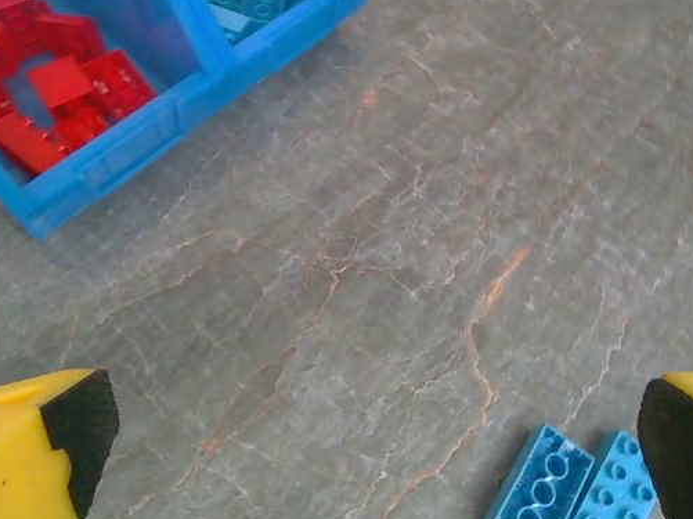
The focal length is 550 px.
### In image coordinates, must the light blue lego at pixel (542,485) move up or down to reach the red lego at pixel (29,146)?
up

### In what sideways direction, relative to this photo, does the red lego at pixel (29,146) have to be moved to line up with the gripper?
right

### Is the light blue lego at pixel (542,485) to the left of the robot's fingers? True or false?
False

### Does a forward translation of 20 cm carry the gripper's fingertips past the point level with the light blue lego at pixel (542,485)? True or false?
True

